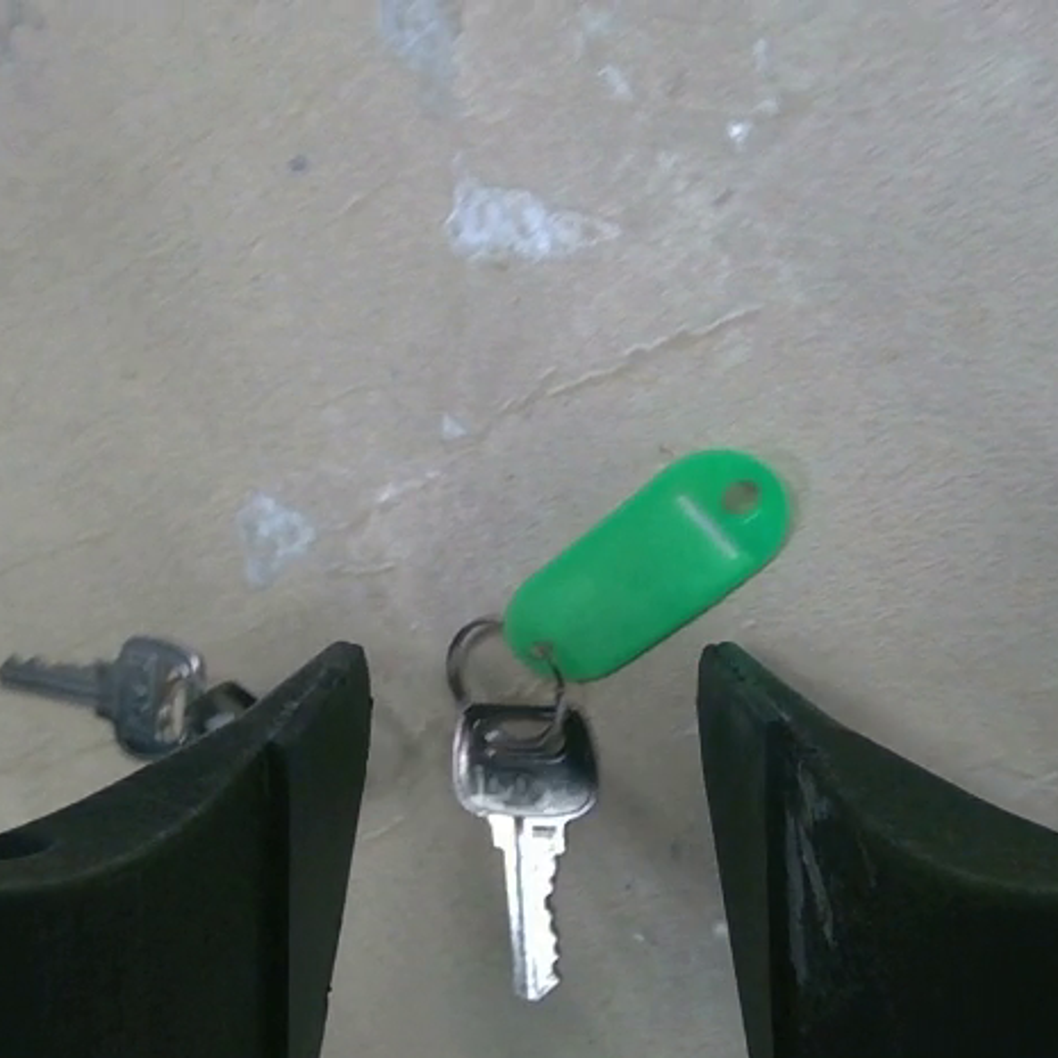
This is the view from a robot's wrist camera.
The estimated length of the green-tagged key is 4.8 centimetres.
